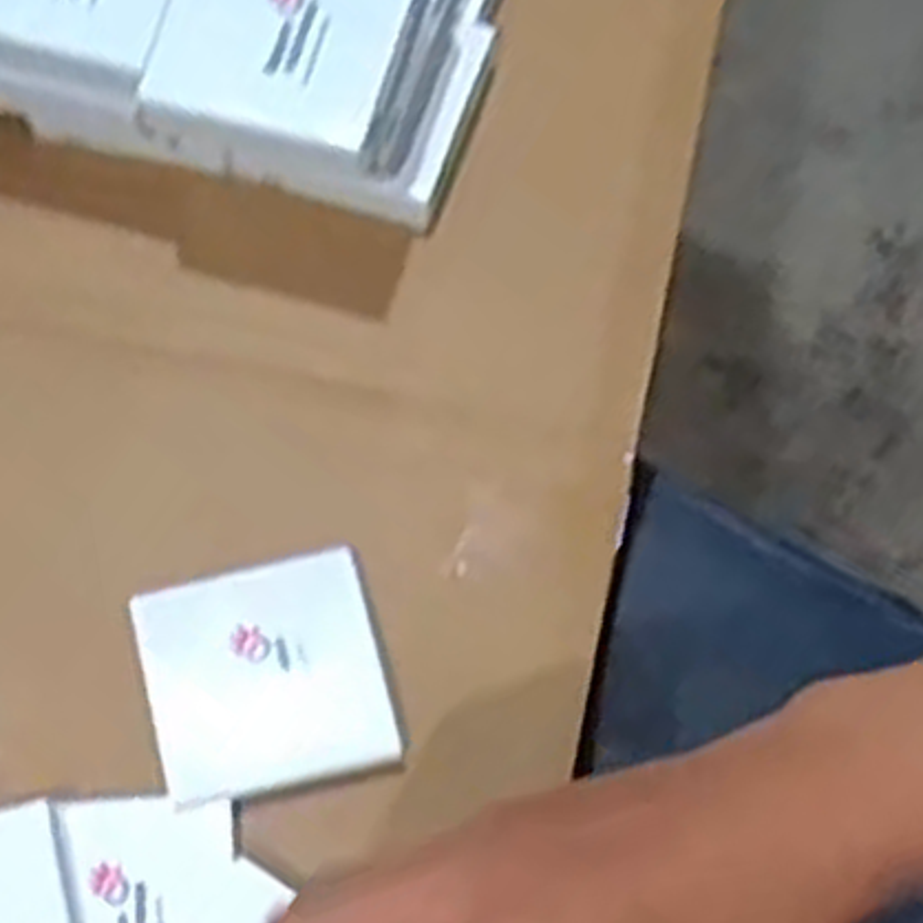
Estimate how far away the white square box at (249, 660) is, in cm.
58.8
